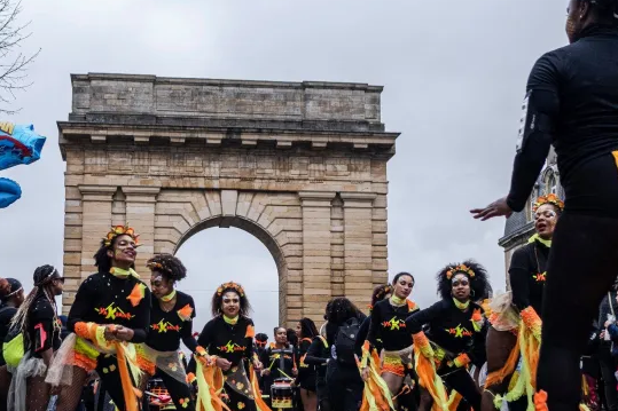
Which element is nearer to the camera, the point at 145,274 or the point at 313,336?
the point at 313,336

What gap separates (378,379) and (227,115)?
75.9 ft

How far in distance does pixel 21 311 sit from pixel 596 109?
6.29 meters

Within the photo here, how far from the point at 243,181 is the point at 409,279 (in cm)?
2245

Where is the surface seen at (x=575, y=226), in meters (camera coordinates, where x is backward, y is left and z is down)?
(-4.20, -1.07, 0.08)

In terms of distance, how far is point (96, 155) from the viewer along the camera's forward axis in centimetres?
3361

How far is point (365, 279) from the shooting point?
3387 centimetres

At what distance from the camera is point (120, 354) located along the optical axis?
7.72 meters

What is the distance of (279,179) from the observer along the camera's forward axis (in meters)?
34.0

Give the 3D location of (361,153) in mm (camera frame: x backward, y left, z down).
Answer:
(-34362, -1714, -1674)

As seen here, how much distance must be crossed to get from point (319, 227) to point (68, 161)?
813 cm

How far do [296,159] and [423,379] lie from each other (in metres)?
24.1

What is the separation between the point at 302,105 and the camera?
34.3 m

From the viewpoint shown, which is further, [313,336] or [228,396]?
[313,336]

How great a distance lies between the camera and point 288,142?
3366 cm

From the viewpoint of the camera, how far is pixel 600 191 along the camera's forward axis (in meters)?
4.21

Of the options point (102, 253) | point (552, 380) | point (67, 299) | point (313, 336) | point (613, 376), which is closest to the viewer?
point (552, 380)

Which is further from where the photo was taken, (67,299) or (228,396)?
(67,299)

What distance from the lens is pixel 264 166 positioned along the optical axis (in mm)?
33980

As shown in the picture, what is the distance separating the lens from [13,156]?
1350cm

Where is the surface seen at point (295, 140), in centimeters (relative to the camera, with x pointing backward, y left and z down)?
(-3368, 43, -207)

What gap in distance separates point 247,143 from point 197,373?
900 inches

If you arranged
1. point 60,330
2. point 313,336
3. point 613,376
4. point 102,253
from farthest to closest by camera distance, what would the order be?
point 313,336
point 613,376
point 60,330
point 102,253
